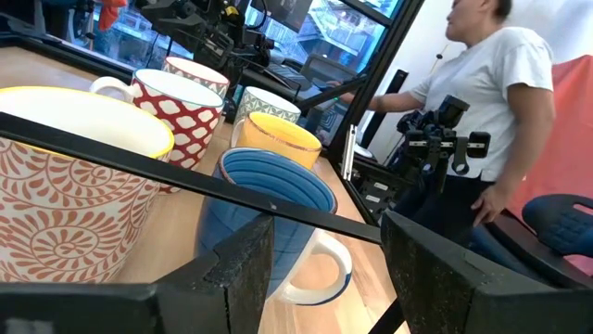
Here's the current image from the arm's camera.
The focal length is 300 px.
From the viewpoint of this photo, the spot at (362, 168) is 88 cm away.
Between the spot at (361, 204) and the spot at (548, 239), the lens is nearest to the spot at (361, 204).
The spot at (269, 314) lies at a distance from the spot at (361, 204) of about 40 cm.
distance from the spot at (362, 168) to the spot at (569, 107) is roughly 132 cm
The distance between the lens and the spot at (282, 284) is 21 cm.
